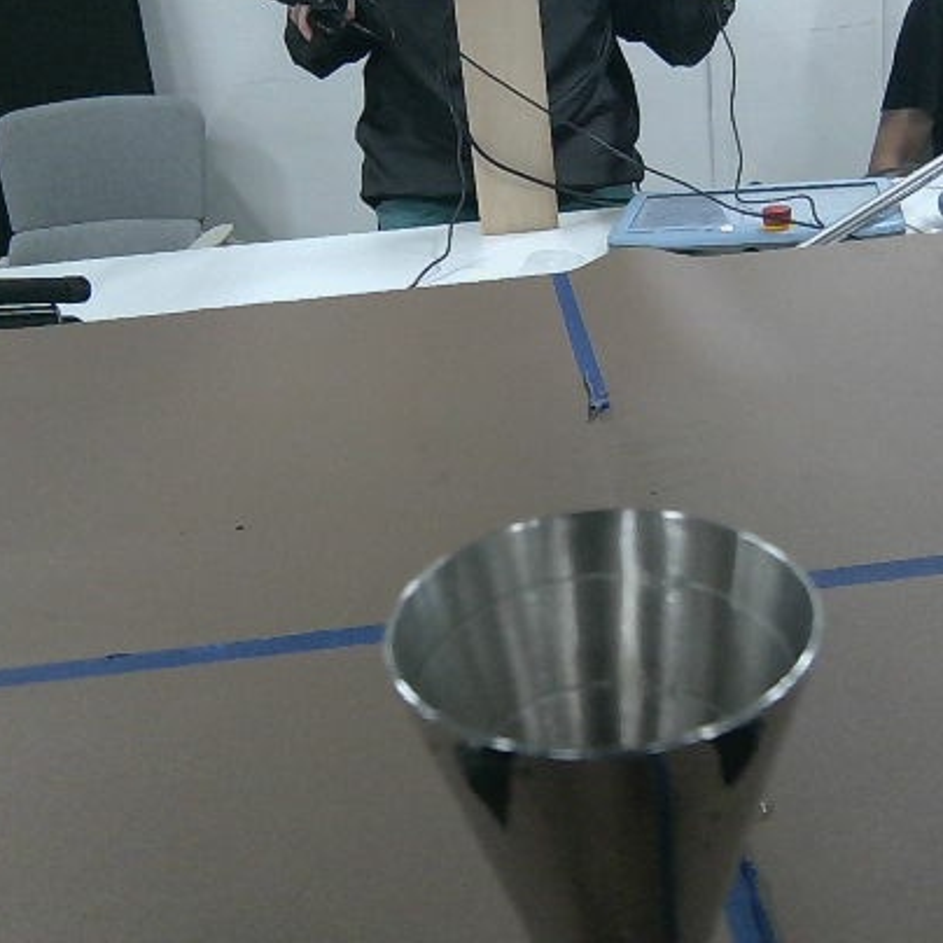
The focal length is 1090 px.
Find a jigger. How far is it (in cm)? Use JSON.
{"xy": [601, 668], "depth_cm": 14.1}
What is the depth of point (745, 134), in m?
2.612
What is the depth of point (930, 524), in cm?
36.7
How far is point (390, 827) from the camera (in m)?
0.257
